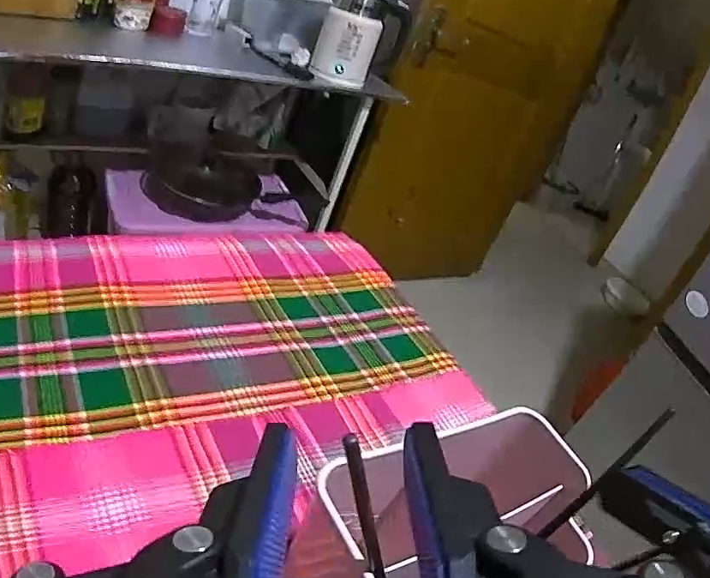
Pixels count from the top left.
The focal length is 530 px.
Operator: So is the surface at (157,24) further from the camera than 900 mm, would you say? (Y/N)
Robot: Y
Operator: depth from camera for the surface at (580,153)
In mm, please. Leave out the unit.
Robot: 3457
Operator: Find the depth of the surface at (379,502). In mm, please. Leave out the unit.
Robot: 258
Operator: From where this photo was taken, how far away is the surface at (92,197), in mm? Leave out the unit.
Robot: 1398
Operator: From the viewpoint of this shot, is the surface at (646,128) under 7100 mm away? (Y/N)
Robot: Y
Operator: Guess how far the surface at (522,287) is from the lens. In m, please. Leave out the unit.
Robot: 2.360
